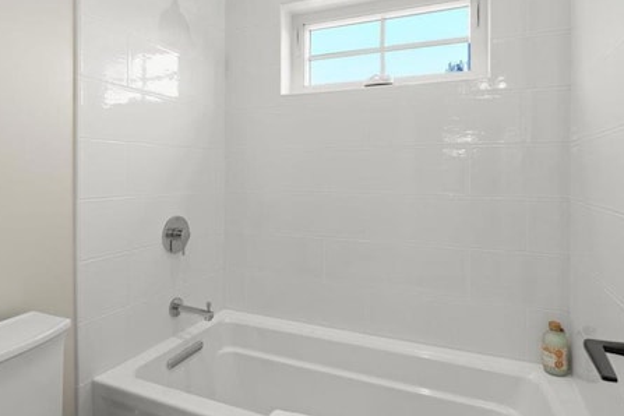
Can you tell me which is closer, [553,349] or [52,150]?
[52,150]

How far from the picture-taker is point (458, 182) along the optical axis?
1.65 m

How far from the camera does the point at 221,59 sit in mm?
1941

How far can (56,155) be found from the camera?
3.86 feet

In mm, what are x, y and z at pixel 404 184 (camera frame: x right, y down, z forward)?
(373, -100, 1718)

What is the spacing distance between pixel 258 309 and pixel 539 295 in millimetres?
1178

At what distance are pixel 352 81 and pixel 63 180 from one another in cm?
128

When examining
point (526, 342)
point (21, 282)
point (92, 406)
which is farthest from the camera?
point (526, 342)

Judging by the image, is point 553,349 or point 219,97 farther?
point 219,97

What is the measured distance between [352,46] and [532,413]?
5.29ft

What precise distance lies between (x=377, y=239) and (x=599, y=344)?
3.56 ft

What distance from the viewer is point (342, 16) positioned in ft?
6.21

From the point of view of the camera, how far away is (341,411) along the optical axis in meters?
1.73

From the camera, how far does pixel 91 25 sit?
1.25 meters

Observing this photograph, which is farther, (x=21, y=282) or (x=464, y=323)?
(x=464, y=323)

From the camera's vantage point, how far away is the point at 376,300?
181cm

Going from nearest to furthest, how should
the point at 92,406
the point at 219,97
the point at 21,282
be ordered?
the point at 21,282
the point at 92,406
the point at 219,97

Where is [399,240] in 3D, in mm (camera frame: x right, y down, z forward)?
(359, 131, 1751)

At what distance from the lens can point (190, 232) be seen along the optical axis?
5.86 feet

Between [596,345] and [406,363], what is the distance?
1060 mm

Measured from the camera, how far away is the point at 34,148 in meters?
1.11

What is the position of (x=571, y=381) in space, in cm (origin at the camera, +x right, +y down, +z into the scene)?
(86, 58, 149)

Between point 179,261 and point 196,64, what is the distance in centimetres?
88
